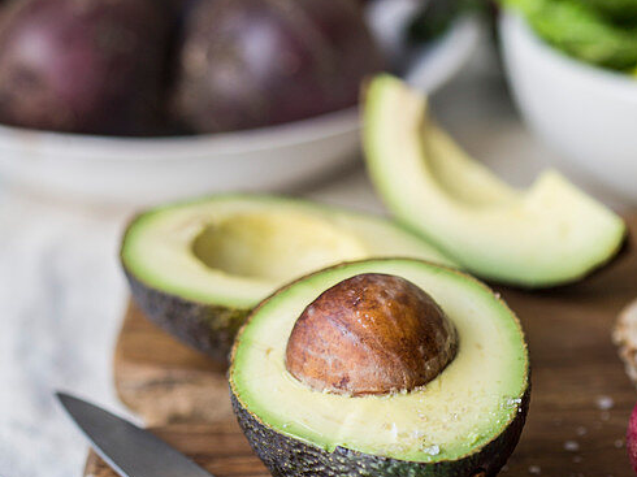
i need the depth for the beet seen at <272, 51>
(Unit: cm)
About 79.9 cm.
